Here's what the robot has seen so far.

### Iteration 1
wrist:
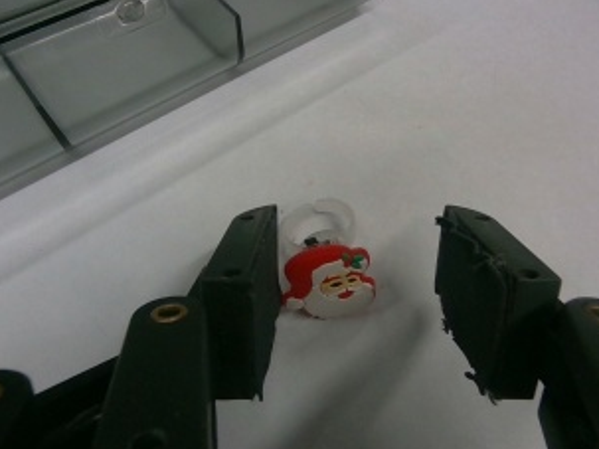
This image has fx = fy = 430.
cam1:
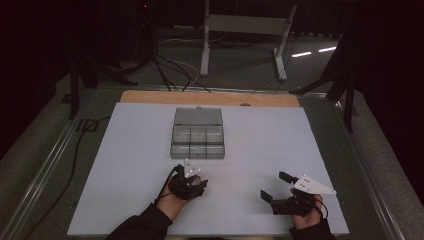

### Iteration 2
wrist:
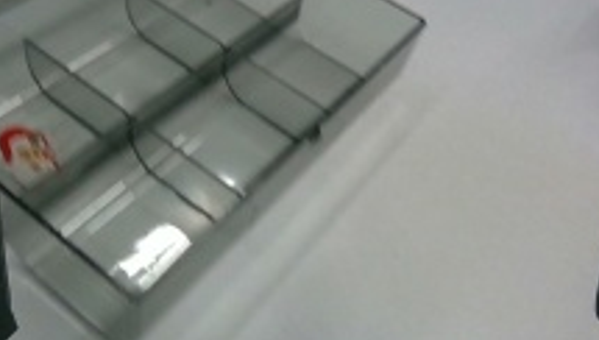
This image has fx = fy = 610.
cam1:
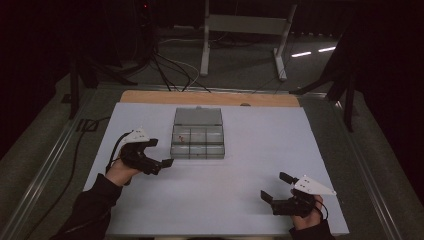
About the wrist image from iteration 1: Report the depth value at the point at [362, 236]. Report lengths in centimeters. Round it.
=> 12
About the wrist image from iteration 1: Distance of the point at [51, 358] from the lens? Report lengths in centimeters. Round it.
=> 11
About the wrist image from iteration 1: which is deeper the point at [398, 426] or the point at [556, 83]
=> point at [556, 83]
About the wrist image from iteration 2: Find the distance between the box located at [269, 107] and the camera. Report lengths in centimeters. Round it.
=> 27
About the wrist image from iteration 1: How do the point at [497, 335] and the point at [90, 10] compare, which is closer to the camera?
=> point at [497, 335]
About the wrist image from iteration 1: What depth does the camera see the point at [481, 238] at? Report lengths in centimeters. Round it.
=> 8
